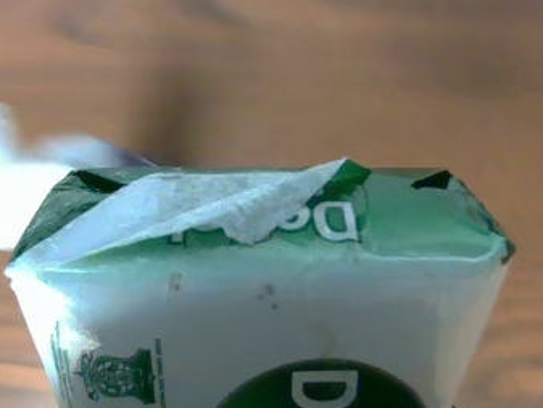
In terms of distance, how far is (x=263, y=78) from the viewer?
13.94 inches

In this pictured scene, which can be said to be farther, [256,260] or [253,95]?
[253,95]

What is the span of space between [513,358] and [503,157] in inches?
4.95

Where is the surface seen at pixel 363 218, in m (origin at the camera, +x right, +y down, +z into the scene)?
(0.011, 0.002, 0.062)

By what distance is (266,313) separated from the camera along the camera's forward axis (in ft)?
0.189

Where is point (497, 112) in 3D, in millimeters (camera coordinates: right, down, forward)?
(143, -58, 335)

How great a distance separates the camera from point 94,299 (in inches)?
2.21

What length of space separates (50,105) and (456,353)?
36.6cm

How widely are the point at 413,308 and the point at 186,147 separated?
0.311 meters

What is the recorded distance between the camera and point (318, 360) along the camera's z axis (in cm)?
6.0

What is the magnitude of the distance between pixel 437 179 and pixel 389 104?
285mm

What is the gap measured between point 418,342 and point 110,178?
0.146 feet

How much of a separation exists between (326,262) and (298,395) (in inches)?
0.69

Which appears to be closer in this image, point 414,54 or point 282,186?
point 282,186

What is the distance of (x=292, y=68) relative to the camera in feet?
1.156

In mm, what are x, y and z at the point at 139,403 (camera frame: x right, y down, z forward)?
(-16, 24, 62)

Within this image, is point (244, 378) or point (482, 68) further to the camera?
point (482, 68)

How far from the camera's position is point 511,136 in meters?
0.333

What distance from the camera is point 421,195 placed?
6.6 cm

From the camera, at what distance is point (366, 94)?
0.345 metres

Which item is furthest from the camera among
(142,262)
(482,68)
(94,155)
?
(94,155)

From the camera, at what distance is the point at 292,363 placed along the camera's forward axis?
60 mm

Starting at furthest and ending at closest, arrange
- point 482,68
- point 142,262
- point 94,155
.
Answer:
1. point 94,155
2. point 482,68
3. point 142,262
